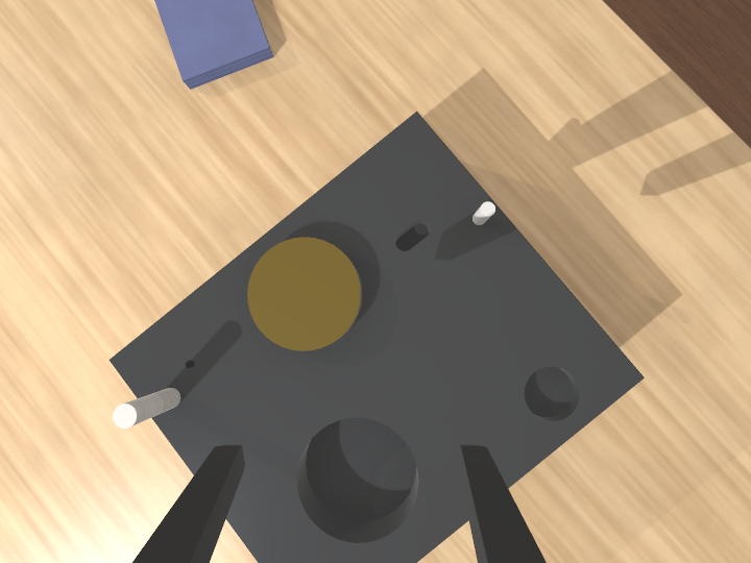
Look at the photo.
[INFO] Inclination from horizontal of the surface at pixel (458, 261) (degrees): 0
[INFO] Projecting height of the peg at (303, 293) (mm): 9
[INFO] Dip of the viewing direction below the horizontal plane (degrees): 85
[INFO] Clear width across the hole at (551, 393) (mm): 24
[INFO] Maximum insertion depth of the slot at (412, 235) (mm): 10
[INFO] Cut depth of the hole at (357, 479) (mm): 20
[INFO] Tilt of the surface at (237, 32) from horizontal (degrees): 0
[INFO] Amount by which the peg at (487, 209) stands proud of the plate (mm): 19
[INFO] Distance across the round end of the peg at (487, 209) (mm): 6
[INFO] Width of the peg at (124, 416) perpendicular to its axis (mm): 9
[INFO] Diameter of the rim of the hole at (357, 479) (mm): 55
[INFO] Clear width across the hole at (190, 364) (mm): 4
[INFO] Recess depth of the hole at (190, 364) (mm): 8
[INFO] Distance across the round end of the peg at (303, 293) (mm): 51
